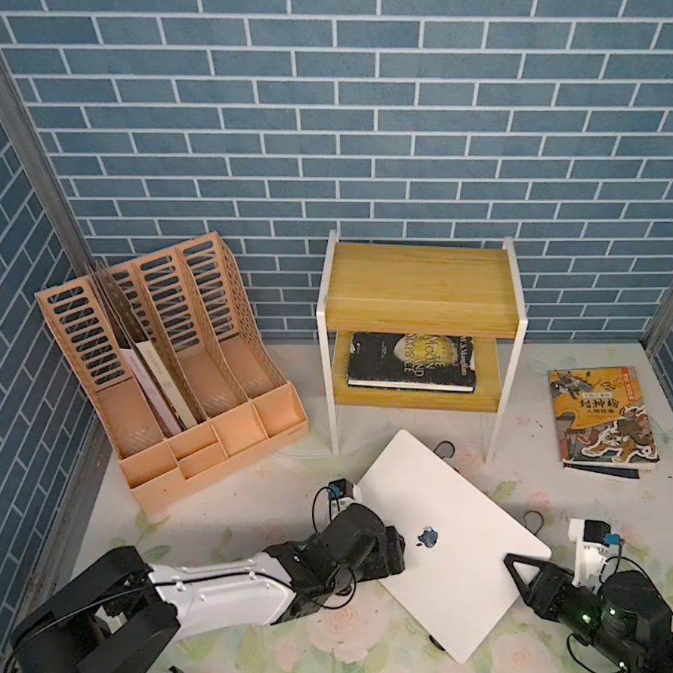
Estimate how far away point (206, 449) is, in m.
0.977
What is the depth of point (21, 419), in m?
0.910
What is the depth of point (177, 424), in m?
0.954
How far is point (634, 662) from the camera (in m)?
0.620
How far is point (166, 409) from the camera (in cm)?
92.2
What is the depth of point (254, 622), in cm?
59.0
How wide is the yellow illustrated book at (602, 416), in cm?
17.1
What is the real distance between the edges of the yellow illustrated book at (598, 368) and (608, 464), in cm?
22.1
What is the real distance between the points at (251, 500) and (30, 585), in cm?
38.7
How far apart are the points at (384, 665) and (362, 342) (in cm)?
51.7
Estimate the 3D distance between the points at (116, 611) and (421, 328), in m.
0.515
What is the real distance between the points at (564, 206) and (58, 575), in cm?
108.6
